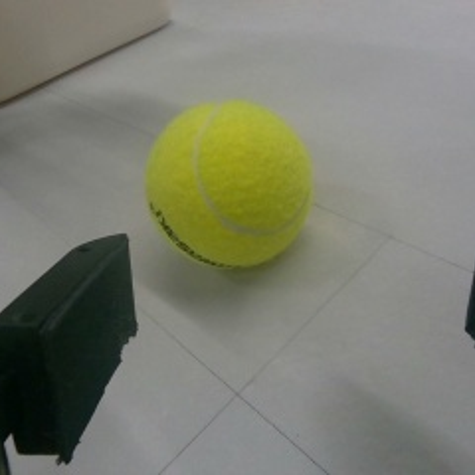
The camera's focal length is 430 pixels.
estimated width of the tennis ball = 60 mm
the tennis ball z-depth = 140 mm
